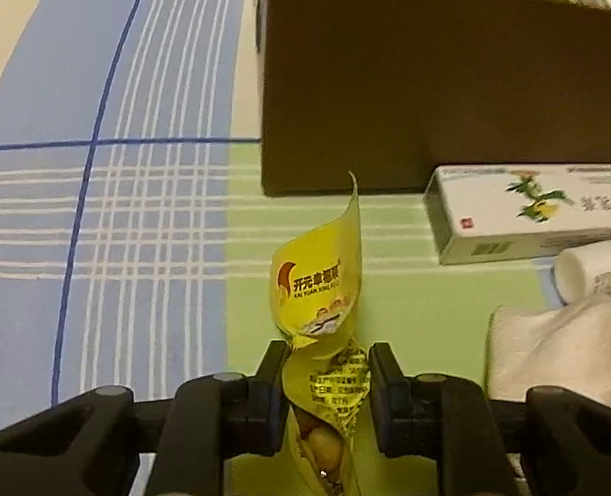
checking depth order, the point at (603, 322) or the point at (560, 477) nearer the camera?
the point at (560, 477)
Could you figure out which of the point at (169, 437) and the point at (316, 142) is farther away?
the point at (316, 142)
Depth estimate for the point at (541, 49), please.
17.8 centimeters
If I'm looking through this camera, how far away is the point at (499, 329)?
21.3 centimeters
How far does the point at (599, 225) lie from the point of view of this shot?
23.0 centimeters
